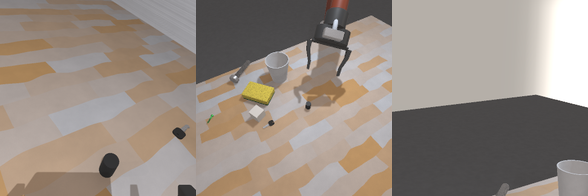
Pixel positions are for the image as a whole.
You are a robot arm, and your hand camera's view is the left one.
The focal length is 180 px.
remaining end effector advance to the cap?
11.1 cm
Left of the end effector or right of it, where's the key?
right
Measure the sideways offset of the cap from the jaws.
1.4 cm right
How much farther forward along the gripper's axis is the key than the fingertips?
21.0 cm
